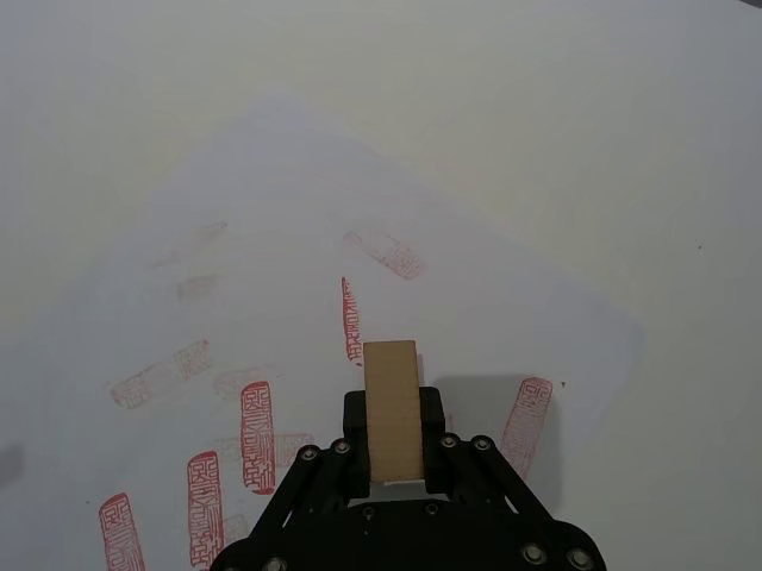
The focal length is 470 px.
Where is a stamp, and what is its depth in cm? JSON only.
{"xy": [117, 522], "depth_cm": 16.5}
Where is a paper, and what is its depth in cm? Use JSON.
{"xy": [164, 397], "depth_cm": 17.6}
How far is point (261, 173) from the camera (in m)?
0.198
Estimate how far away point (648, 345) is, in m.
0.166
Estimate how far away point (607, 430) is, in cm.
16.0
